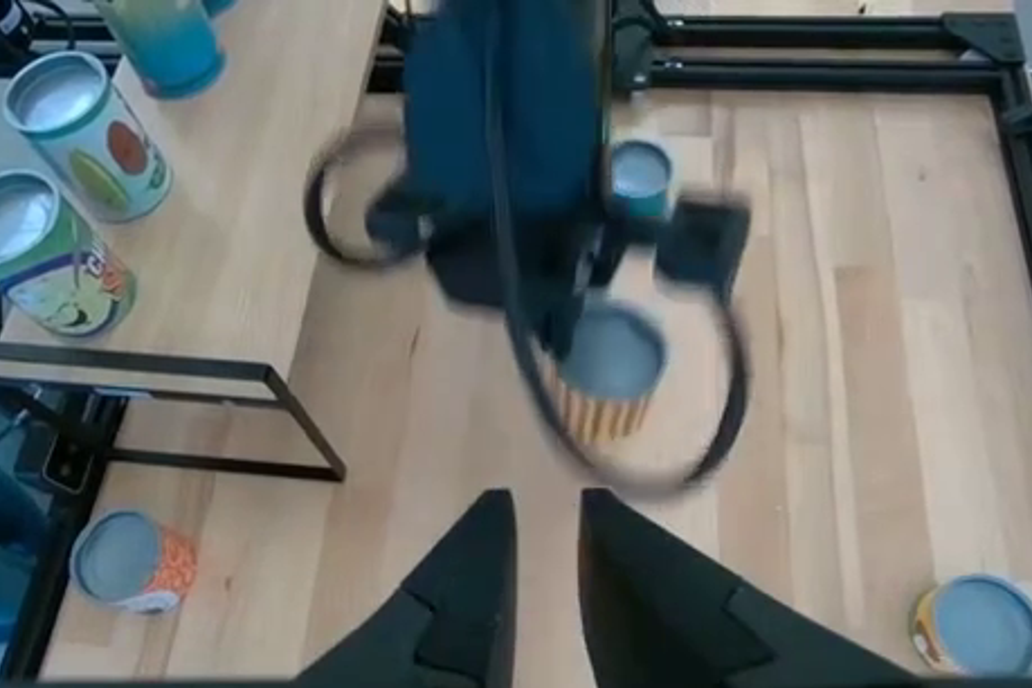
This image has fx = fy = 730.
Question: check: width of the small can at (136, 560) < 3 centimetres?
Answer: No

